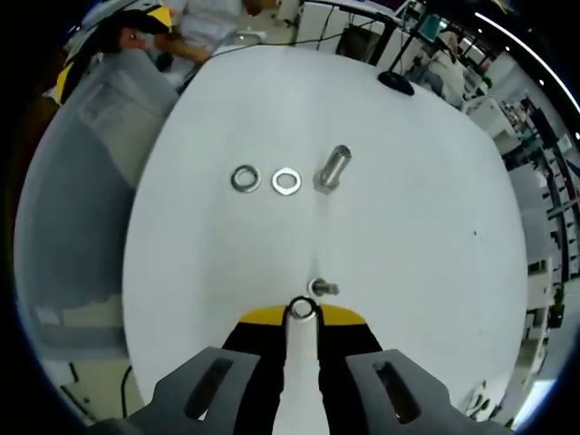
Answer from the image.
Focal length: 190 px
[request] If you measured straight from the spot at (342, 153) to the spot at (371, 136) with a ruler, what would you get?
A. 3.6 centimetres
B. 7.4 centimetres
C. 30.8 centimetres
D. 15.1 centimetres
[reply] D.
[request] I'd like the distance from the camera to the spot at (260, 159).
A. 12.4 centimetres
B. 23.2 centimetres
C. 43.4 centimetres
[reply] B.
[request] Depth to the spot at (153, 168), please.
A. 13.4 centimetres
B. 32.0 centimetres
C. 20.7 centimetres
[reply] C.
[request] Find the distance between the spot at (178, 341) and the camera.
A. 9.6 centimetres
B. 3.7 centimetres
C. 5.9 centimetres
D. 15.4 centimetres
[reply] D.
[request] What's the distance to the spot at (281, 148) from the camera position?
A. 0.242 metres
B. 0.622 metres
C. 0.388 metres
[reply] A.
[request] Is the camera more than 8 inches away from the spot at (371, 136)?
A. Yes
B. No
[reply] A.
